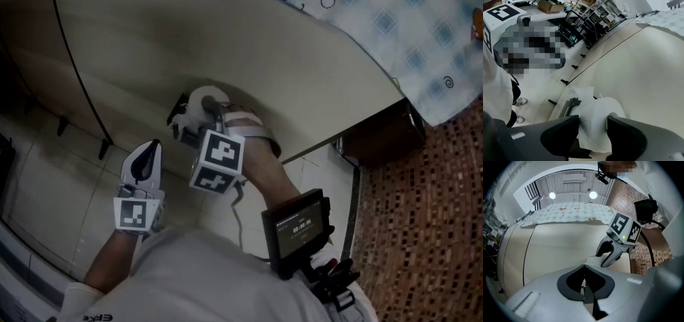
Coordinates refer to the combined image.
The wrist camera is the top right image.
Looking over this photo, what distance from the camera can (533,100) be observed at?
91.0cm

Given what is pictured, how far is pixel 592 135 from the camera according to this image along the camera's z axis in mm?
76

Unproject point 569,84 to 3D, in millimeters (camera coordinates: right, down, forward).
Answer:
(-231, 65, 1051)

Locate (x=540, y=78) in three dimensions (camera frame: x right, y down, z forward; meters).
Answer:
(-0.760, -0.048, 1.086)

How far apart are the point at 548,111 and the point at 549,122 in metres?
1.146

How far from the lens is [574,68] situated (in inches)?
62.69

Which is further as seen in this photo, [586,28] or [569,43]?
[586,28]

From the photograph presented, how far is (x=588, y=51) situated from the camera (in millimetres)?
2106

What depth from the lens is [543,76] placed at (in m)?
1.129

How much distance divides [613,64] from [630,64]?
118 mm

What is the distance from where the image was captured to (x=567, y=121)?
0.071 meters

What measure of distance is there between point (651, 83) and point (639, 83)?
0.033m

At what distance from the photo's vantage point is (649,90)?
114 millimetres

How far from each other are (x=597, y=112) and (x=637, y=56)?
0.944 ft

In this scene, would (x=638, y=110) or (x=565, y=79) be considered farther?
(x=565, y=79)

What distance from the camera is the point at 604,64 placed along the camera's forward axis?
45.2cm

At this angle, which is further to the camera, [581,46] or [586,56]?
[581,46]
